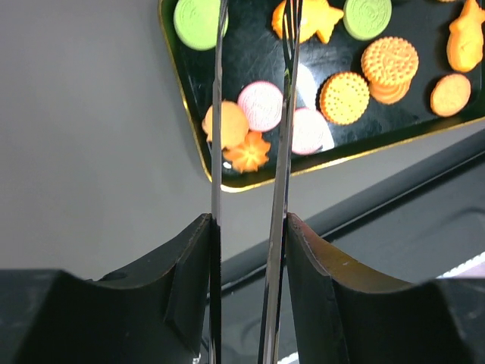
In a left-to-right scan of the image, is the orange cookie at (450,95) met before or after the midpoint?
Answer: After
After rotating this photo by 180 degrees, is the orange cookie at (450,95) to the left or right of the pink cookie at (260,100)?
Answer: Left
